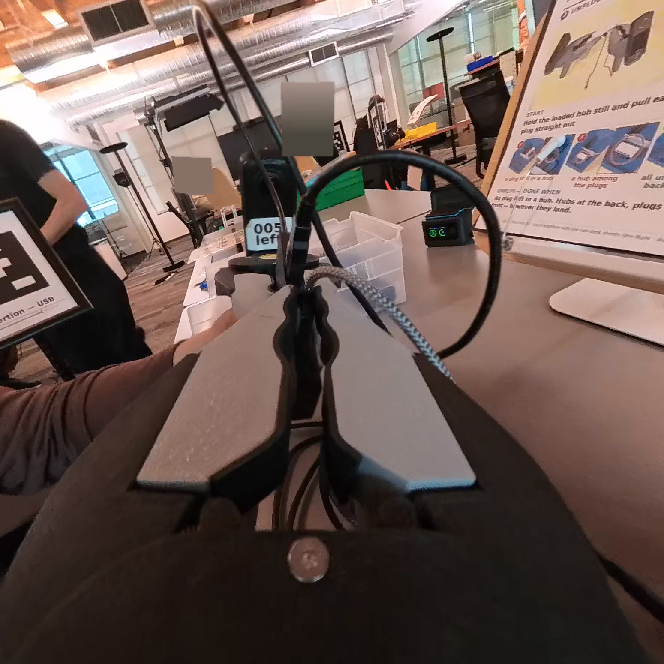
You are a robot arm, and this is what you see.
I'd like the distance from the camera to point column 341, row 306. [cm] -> 11.8 cm.
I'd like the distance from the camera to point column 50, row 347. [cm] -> 79.0 cm.
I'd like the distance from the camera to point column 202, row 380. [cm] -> 8.4 cm.
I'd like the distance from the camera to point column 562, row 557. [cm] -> 5.8 cm.
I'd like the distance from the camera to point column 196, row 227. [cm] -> 252.3 cm.
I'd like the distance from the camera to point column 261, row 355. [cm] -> 9.4 cm.
